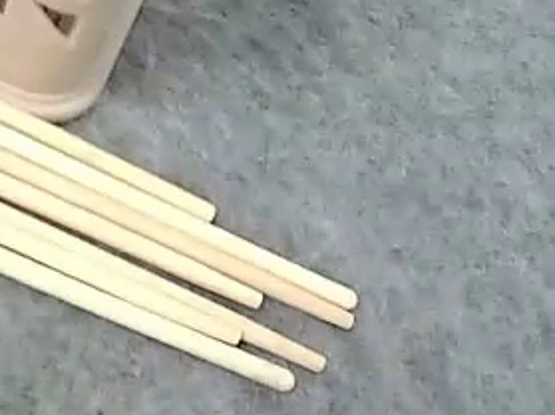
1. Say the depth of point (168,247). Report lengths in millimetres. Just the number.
214
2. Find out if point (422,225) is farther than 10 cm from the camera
Yes
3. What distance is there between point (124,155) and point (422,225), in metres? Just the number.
0.087
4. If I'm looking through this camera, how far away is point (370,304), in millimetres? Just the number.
236
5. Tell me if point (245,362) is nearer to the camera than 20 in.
Yes
